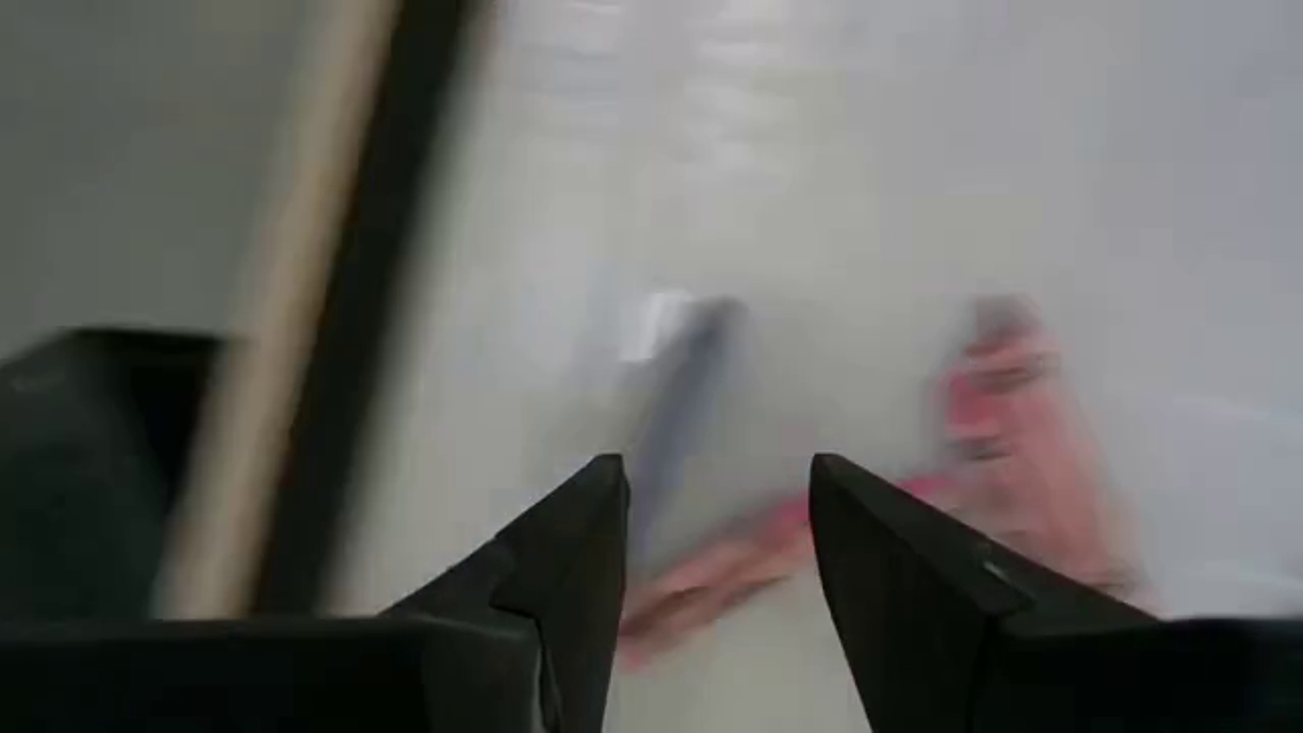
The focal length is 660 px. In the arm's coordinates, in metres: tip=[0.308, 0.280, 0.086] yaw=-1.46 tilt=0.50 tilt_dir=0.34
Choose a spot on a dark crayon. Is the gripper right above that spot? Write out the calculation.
Dark crayon: pixel (672, 408)
Going straight down, the gripper lands at: (729, 476)
Offset right in the image ~ -0.017 m
Offset up in the image ~ 0.021 m
Image right, in the arm's axes = (cos(yaw), sin(yaw)) = (cos(-1.46), sin(-1.46)) = (0.111, -0.994)
Image up, in the arm's axes = (-sin(yaw), cos(yaw)) = (0.994, 0.111)
Move = offset right * image right + offset up * image up = -0.017 * (0.111, -0.994) + 0.021 * (0.994, 0.111) = (0.019, 0.019) m
New position = tip + move = (0.308, 0.280) + (0.019, 0.019) = (0.327, 0.299) m
Length of the move = sqrt(0.019**2 + 0.019**2) = 0.027 m
Lined up (within 0.02 m)? 0.027 >= 0.02, so no
